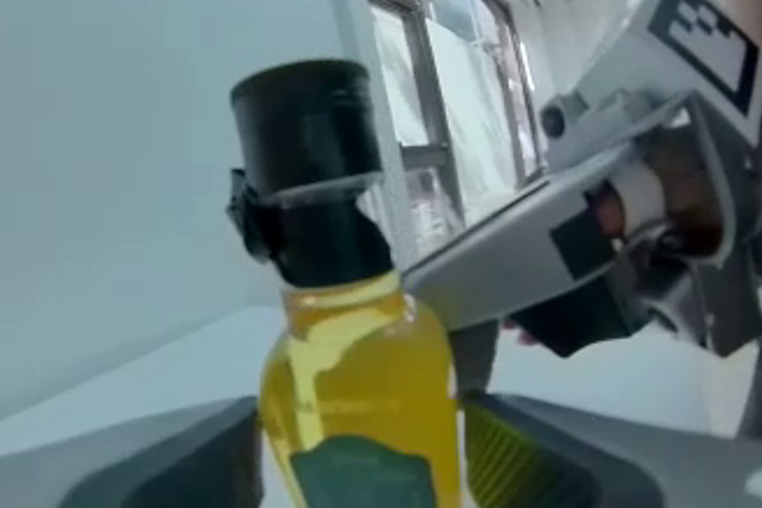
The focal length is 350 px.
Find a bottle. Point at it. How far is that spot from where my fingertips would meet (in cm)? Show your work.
Where the fingertips would meet: pixel (371, 385), depth ≈ 11.0 cm
Bottle: pixel (358, 411), depth ≈ 7.2 cm
Forward = object depth − fingertip depth = 7.2 − 11.0 = -3.8 cm
Right of the fingertips ≈ -0.5 cm
Down from the fingertips ≈ -1.2 cm
Total distance = √(forward² + right² + down²) = √((-3.8)² + (-0.5)² + (-1.2)²) = 4.0 cm
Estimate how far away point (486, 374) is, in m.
0.127
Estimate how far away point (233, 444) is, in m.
0.071
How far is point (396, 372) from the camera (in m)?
0.075
